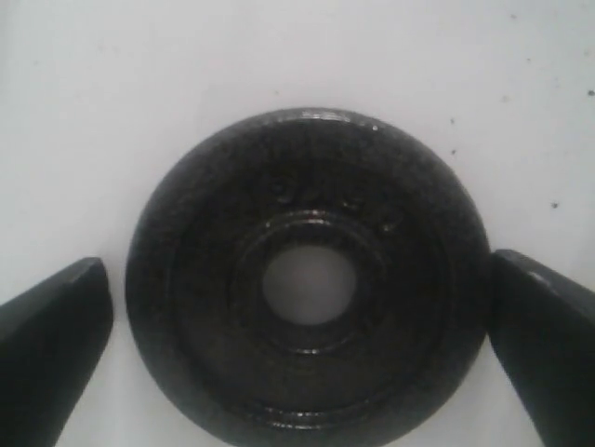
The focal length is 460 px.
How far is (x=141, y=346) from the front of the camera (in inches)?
4.95

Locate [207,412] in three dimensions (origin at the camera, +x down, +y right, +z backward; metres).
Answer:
(0.058, -0.024, -0.127)

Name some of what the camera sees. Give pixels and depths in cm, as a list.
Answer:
- plate (204, 278): 12.4 cm

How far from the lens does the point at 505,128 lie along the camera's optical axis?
5.08 inches

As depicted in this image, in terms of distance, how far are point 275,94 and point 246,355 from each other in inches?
2.85

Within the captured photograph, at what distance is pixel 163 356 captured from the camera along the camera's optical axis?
0.125 metres

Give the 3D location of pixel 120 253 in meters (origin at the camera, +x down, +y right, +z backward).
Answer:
(0.015, -0.051, -0.135)

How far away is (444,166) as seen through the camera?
0.394ft

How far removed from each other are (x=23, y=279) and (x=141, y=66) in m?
0.071

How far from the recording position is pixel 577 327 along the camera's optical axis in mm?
86

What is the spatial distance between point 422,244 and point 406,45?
5.4cm

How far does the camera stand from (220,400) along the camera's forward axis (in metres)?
0.127

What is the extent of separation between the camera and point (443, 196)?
118 millimetres

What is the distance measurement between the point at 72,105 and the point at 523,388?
0.135 m

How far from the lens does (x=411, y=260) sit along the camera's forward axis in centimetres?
12.2
